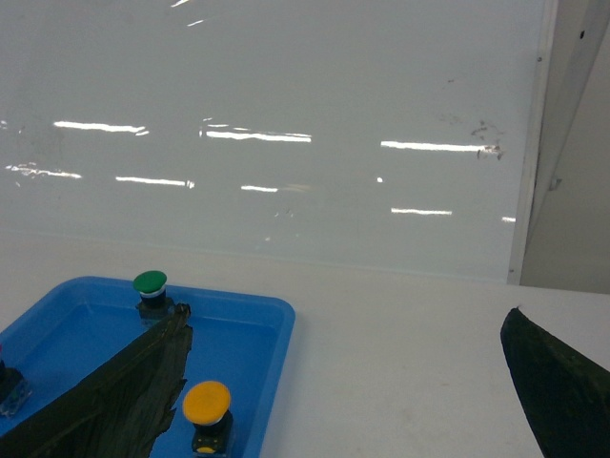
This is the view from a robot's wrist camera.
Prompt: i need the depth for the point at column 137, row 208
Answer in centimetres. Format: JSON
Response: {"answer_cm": 66.6}

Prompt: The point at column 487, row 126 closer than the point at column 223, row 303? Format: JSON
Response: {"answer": false}

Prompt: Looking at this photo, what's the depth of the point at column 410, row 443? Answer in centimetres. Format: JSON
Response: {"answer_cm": 36.7}

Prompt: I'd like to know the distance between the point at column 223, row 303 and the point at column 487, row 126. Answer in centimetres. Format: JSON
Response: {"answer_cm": 46.5}

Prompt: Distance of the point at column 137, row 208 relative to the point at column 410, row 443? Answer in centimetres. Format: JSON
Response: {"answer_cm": 55.9}

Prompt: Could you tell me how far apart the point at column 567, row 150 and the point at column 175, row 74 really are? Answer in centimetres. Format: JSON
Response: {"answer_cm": 61.3}

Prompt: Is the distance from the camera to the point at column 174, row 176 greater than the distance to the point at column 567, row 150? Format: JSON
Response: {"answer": true}

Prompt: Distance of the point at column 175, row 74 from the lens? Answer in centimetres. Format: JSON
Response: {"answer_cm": 61.7}

